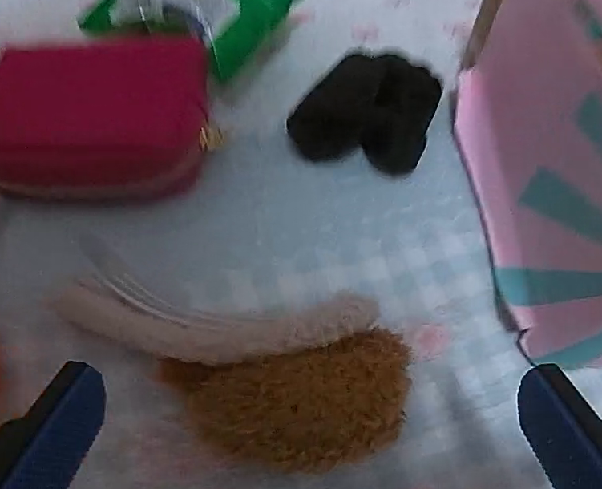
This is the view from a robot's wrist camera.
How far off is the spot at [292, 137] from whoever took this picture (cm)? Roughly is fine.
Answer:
20 cm
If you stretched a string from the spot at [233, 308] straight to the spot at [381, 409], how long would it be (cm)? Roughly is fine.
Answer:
7 cm
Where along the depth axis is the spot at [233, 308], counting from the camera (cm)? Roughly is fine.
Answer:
18 cm
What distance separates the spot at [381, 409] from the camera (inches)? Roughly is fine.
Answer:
6 in
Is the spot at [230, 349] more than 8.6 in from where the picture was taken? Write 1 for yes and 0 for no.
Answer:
0
